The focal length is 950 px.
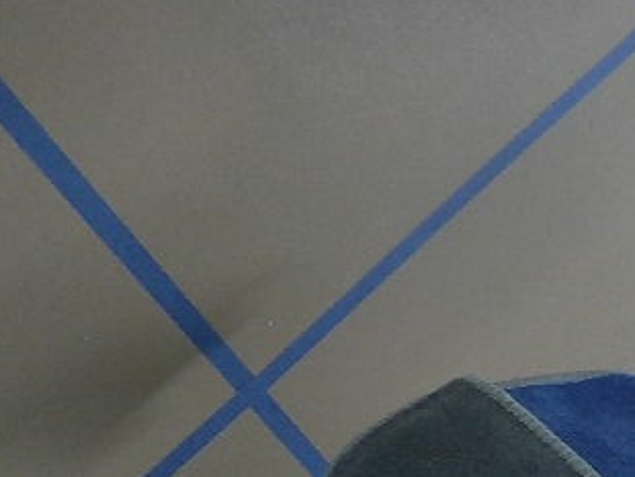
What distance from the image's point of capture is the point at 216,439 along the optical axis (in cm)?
41.8

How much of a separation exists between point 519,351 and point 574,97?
136 millimetres

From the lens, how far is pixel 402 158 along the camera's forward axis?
41.8 centimetres

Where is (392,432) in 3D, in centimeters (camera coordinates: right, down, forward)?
(1.9, 4.9, 23.8)

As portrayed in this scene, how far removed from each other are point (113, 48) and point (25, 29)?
0.03 m

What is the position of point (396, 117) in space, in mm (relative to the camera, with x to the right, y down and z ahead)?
(34, -52, 411)

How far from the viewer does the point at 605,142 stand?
1.566 ft

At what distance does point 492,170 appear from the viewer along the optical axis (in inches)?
17.59

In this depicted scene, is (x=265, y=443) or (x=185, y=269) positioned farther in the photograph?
(x=265, y=443)

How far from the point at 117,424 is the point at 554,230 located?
23.5 centimetres

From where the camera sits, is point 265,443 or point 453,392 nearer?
point 453,392

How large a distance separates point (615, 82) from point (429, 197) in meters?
0.12

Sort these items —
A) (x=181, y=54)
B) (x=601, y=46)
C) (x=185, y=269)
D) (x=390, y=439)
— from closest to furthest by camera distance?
(x=390, y=439)
(x=181, y=54)
(x=185, y=269)
(x=601, y=46)

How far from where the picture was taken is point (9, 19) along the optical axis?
1.061 ft

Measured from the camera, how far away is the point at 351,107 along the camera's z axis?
1.304 feet

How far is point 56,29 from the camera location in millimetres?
331

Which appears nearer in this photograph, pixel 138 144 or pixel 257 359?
pixel 138 144

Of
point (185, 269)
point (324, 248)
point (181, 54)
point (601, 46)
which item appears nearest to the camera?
point (181, 54)

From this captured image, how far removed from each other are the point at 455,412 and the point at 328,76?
0.19 m

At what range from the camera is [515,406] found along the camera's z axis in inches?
9.10

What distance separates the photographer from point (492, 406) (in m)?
0.23

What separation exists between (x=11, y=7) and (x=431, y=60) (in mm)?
171

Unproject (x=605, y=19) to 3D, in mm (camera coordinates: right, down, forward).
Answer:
(137, -105, 450)
